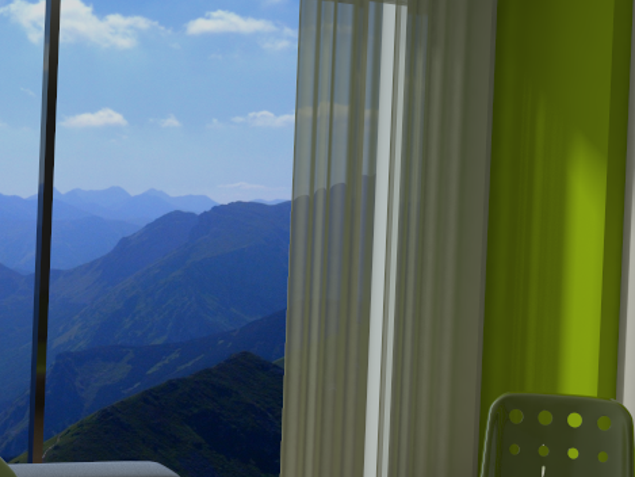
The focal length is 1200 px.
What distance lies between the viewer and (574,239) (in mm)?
5466

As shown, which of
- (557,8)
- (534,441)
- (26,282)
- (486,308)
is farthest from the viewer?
(26,282)

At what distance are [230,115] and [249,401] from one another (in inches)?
109

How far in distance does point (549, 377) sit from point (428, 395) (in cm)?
58

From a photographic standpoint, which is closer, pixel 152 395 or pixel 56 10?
pixel 56 10

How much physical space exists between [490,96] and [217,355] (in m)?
6.03

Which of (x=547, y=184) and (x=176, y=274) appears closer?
(x=547, y=184)

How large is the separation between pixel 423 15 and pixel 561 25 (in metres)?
0.64

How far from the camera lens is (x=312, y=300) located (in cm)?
556

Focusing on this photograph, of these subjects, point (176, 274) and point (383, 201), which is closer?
point (383, 201)

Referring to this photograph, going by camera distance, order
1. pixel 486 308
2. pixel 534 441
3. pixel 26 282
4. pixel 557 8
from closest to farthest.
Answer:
1. pixel 534 441
2. pixel 557 8
3. pixel 486 308
4. pixel 26 282

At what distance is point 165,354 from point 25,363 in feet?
4.39

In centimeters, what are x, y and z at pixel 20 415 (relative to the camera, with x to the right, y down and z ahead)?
(-281, 167, 1120)

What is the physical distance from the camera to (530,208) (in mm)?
5778

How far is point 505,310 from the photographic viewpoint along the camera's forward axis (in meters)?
5.92

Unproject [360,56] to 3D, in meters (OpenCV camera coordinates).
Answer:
(0.20, -0.85, 5.65)

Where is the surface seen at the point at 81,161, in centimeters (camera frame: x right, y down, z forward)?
(-225, -73, 1135)

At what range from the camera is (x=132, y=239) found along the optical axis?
11448 millimetres

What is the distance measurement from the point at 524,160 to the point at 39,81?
659 cm

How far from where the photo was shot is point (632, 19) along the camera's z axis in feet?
17.5

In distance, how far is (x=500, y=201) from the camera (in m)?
6.00

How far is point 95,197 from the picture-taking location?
11.4 m

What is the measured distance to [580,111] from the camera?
5.47m
